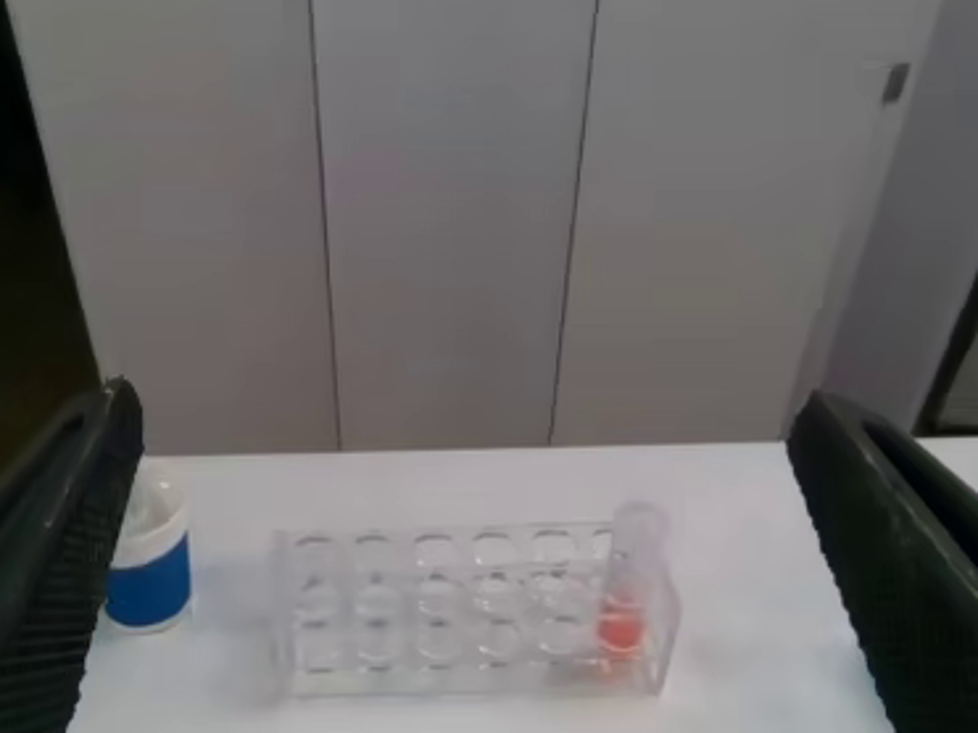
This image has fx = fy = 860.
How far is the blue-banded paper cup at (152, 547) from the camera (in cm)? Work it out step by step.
Actual span ≈ 10.7 cm
Endpoints: (145, 632), (160, 467)
Span in pixels = √((160 - 145)² + (632 - 467)²) = 166 px
Depth = focal length × actual span / span in pixels = 860 × 10.7 / 166 = 55.4 cm
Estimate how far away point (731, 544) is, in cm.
61.1
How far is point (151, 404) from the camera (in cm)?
134.6
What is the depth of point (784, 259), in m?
1.165
